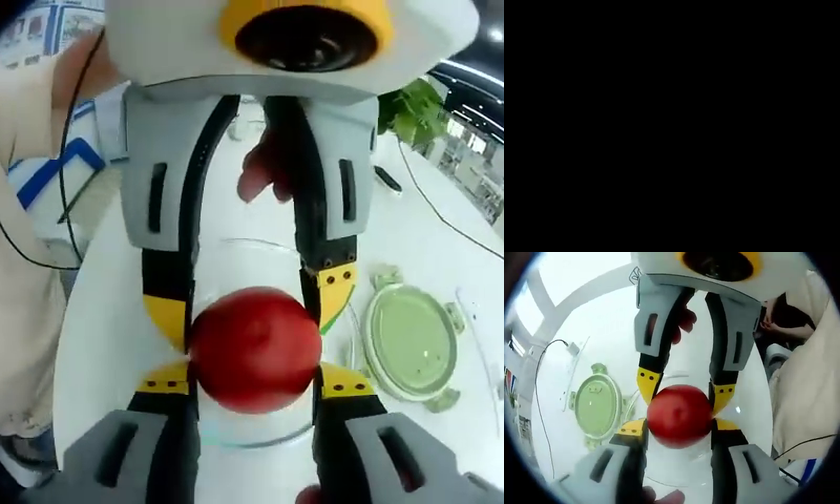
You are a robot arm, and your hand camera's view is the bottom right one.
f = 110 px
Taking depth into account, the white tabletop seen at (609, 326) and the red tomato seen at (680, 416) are 39.0 cm apart.
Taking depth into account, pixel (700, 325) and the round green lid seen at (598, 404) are 33.1 cm apart.
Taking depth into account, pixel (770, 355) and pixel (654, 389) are 53.0 cm apart.
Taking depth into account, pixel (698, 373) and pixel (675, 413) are 14.4 cm apart.
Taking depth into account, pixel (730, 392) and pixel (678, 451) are 14.5 cm apart.
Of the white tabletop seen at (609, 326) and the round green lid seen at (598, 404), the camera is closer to the round green lid.
